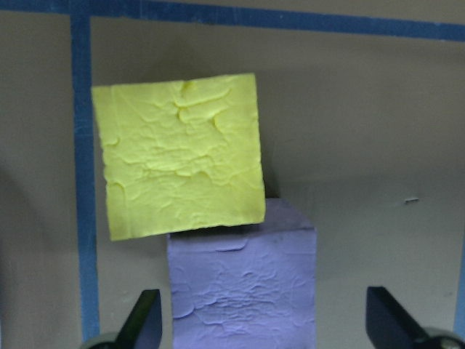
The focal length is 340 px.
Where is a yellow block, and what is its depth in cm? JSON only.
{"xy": [179, 141], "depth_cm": 12.8}
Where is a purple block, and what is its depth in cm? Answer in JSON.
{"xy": [243, 280], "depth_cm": 14.0}
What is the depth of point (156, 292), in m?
0.140
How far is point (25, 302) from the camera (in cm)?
18.6
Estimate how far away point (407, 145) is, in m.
0.204
